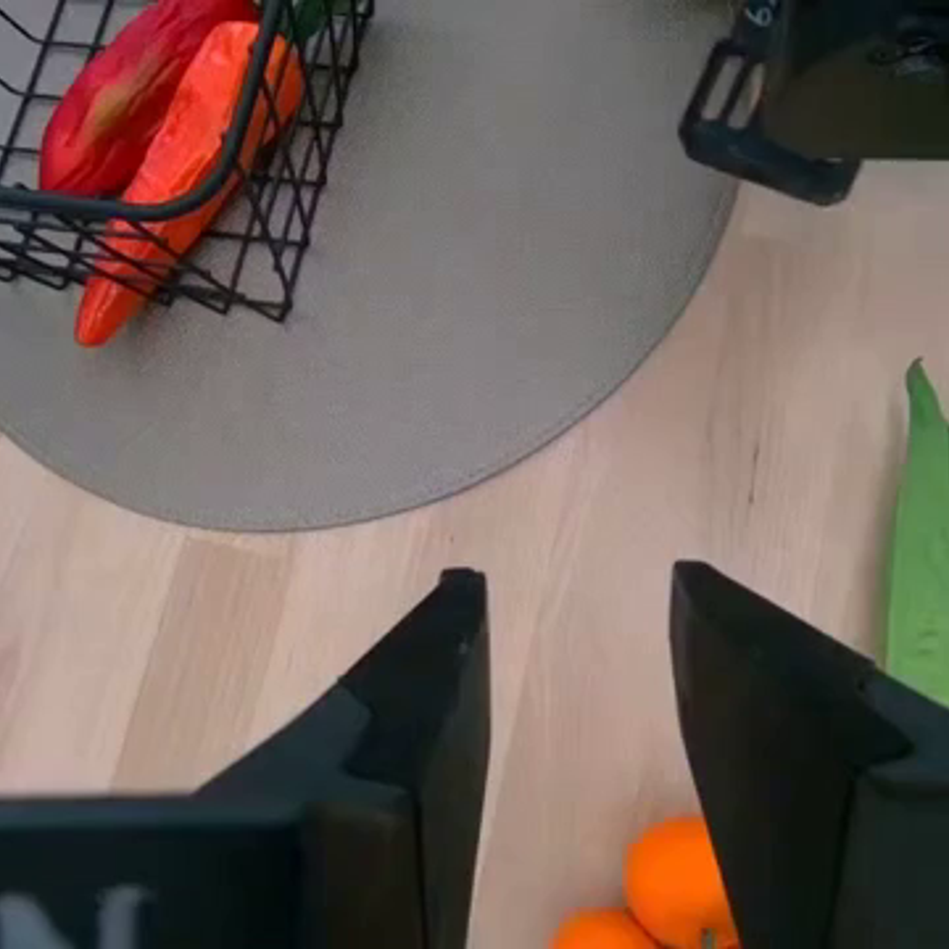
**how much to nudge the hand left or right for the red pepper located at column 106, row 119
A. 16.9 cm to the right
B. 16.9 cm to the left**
B

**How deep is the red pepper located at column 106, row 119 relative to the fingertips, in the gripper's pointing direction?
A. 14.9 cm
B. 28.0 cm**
B

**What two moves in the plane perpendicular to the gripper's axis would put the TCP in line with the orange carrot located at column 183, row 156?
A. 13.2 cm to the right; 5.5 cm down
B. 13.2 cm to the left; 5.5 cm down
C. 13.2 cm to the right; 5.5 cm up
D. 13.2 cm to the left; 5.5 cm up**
D

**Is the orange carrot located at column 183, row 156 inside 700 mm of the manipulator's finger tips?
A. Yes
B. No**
A

